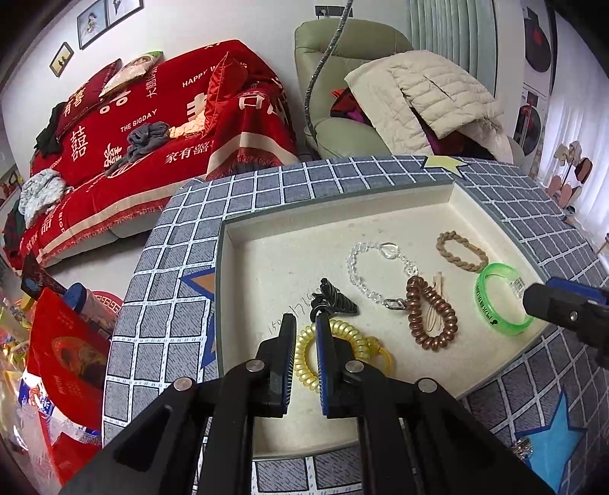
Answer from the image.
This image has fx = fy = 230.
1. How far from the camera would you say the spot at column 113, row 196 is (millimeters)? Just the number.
805
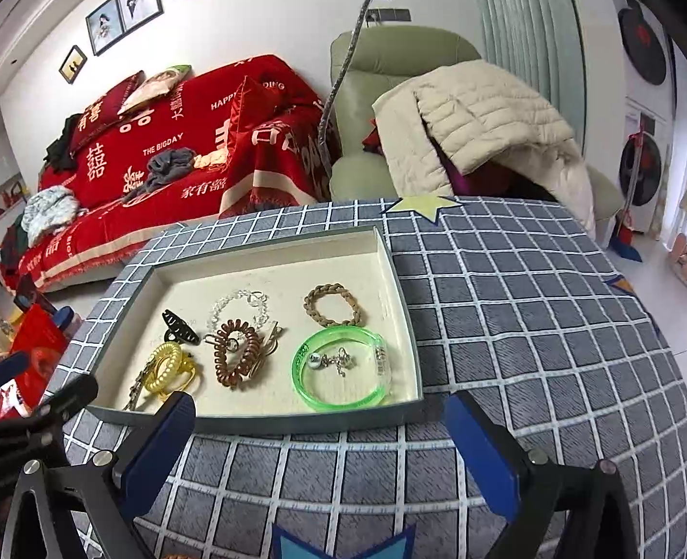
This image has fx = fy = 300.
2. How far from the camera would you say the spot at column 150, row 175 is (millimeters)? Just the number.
1304
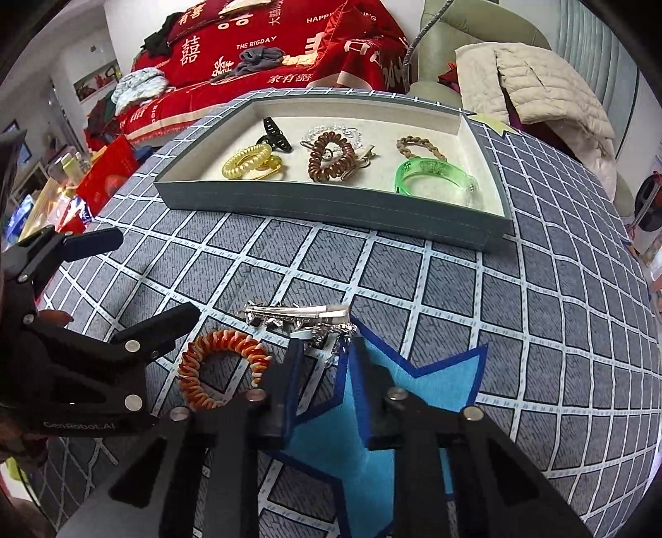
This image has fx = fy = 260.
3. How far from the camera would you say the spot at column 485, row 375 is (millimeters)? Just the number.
113
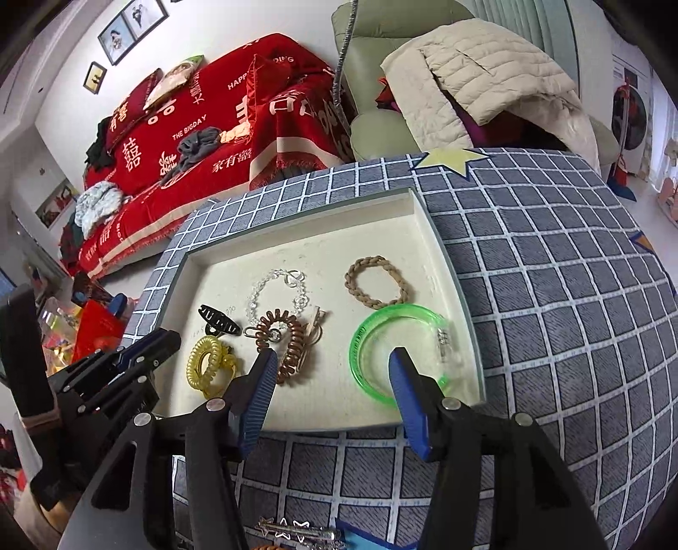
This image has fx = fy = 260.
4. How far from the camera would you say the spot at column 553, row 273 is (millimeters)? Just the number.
172
